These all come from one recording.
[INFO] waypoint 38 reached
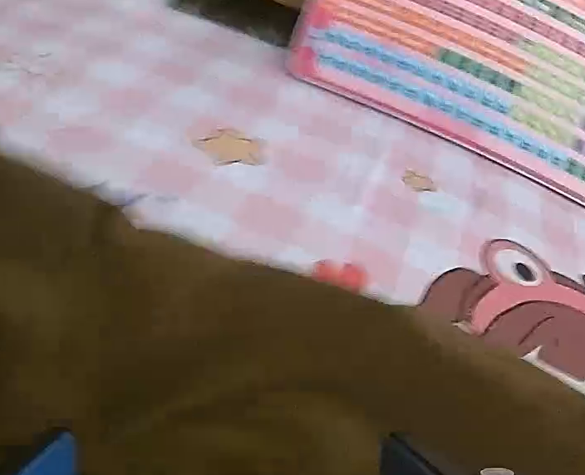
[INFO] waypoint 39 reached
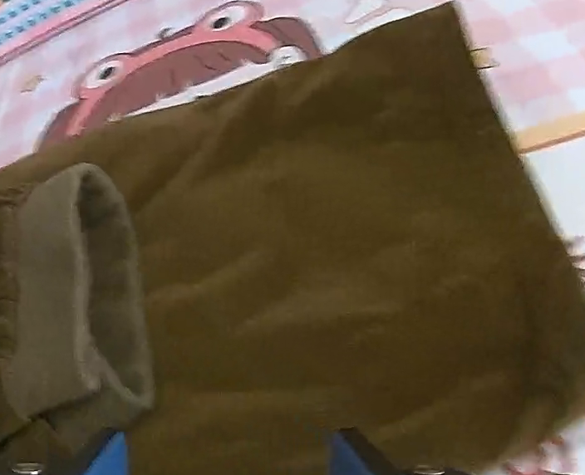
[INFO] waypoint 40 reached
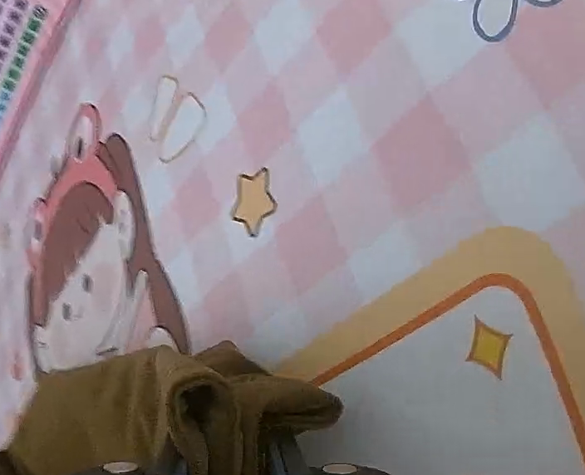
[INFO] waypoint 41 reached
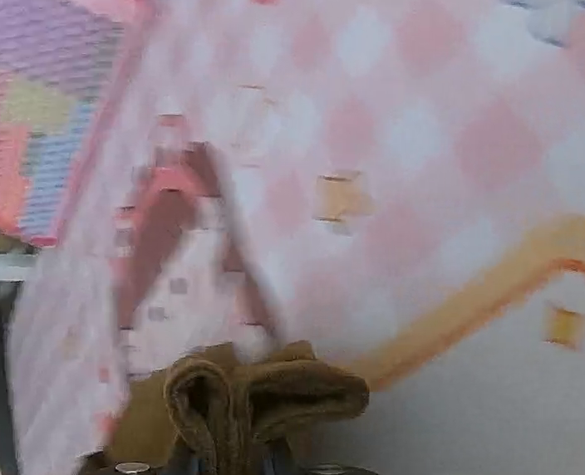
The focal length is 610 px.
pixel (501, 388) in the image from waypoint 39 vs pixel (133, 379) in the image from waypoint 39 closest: pixel (501, 388) in the image from waypoint 39
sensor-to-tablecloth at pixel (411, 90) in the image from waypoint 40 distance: 7.1 in
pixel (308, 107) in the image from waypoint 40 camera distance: 8.5 in
